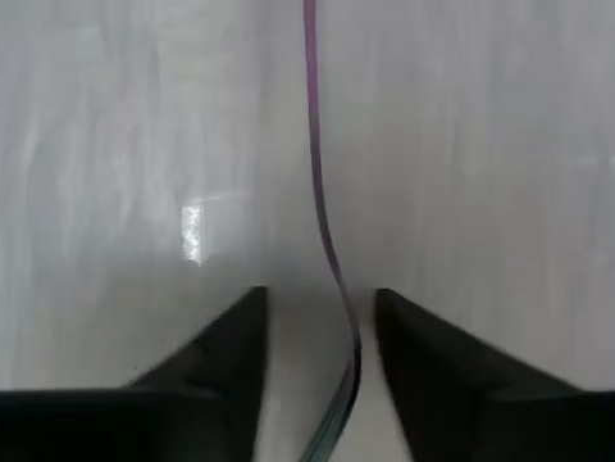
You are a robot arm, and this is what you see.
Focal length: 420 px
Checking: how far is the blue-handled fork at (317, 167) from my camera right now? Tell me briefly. Roughly 10.0 cm from the viewpoint.
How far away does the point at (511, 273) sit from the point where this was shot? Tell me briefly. That's 10.4 cm.
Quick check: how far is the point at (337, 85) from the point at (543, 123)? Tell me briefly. Around 5.0 cm.
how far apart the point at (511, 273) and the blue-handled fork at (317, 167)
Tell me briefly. Looks like 5.4 cm.
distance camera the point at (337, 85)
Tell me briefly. Depth: 9.9 cm.
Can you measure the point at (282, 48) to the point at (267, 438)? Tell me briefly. 9.7 cm
